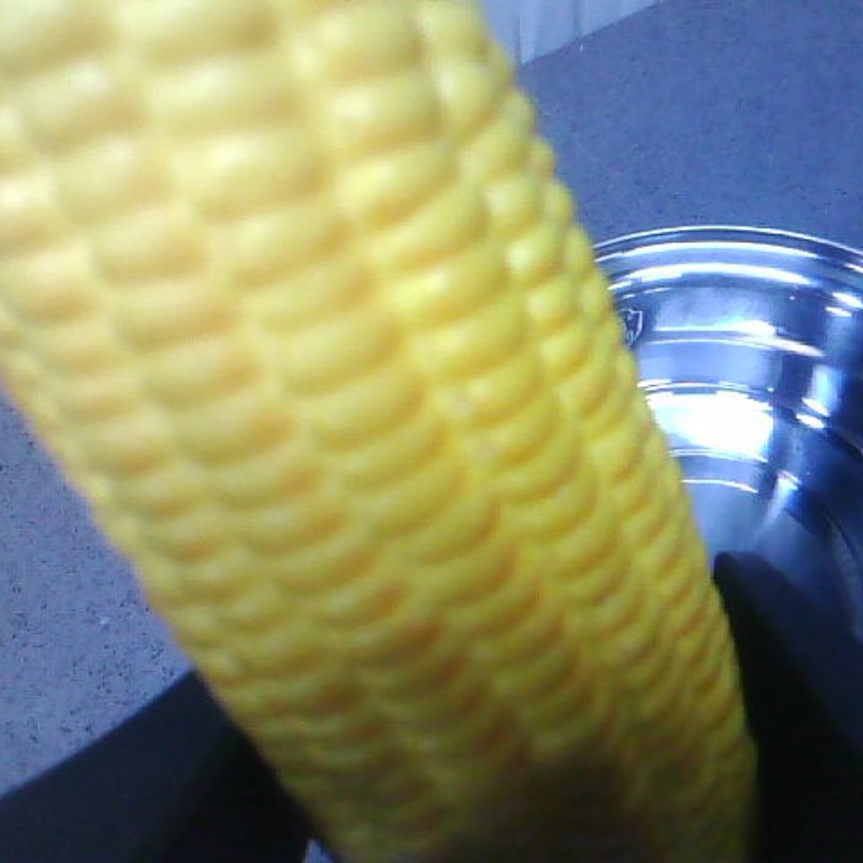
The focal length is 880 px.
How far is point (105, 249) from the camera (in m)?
0.06
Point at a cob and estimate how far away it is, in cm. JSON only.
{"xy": [382, 450], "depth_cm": 6.5}
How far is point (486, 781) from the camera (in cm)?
7.8
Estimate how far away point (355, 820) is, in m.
0.08
